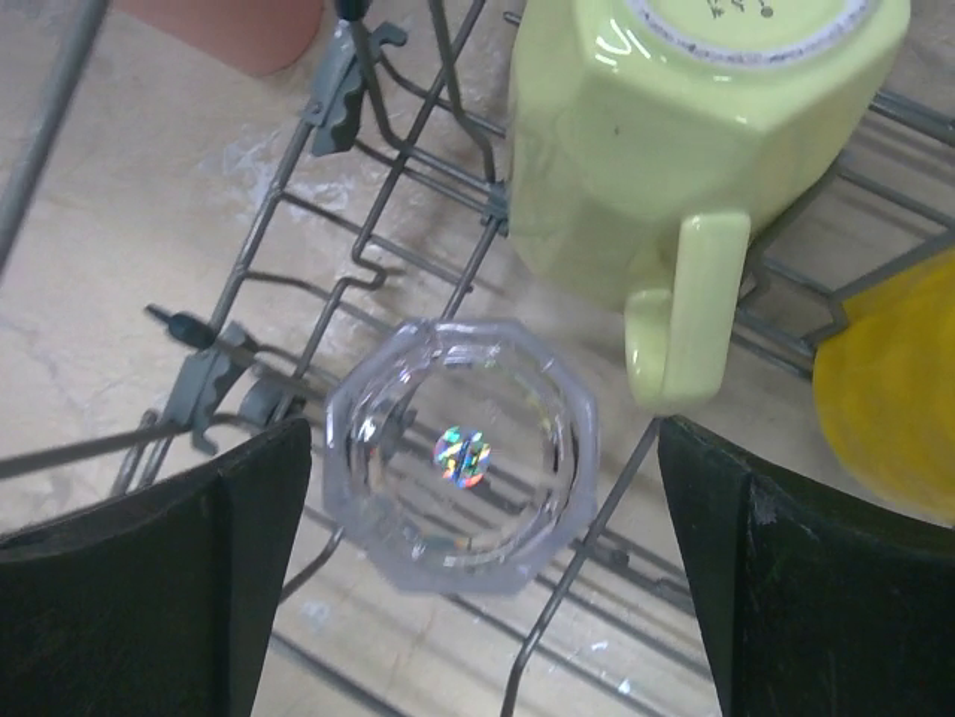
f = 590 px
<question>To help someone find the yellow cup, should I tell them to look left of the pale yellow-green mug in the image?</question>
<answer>no</answer>
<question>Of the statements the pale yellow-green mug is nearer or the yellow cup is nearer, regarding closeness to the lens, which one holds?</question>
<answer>the pale yellow-green mug is nearer</answer>
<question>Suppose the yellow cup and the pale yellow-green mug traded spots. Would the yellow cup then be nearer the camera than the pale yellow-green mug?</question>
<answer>yes</answer>
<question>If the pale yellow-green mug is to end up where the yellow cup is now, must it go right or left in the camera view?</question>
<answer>right</answer>
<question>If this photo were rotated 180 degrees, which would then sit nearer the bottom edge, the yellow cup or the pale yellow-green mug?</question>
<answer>the pale yellow-green mug</answer>
